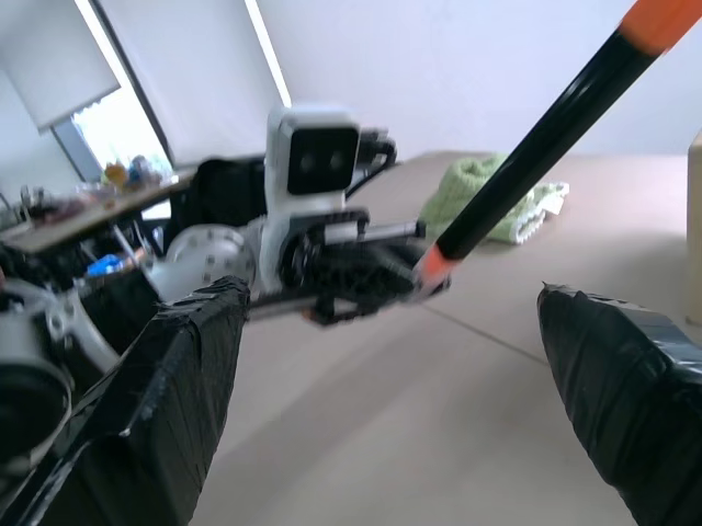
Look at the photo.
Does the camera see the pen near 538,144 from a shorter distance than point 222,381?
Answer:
nope
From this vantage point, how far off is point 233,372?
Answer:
9.1 cm
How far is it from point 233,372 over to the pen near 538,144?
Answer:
10.3 cm
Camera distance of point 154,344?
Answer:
6.7 cm
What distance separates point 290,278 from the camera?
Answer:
22.8 cm
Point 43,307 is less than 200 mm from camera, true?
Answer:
nope
